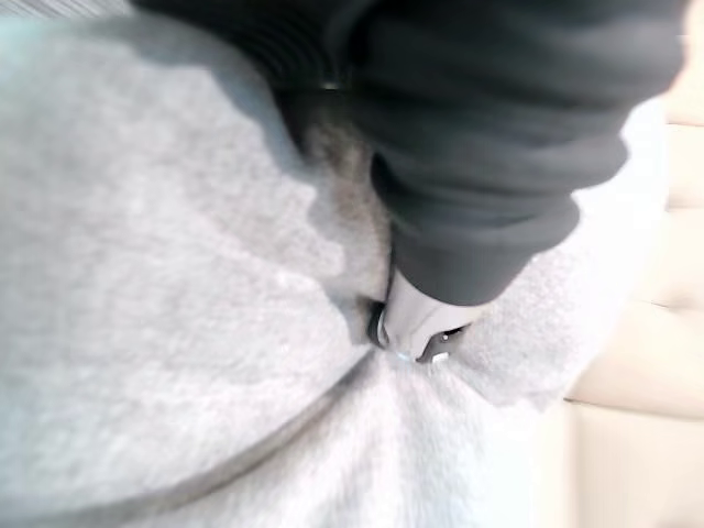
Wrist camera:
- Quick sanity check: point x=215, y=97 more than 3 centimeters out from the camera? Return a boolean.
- true
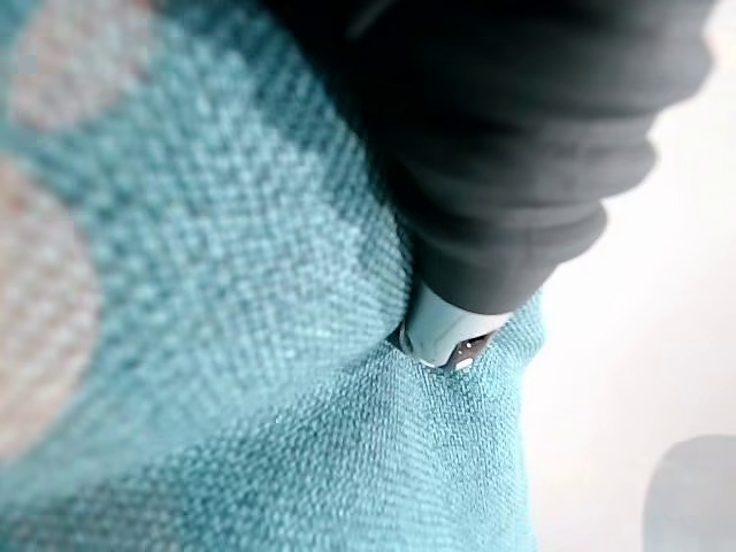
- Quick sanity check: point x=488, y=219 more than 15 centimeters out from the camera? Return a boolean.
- false
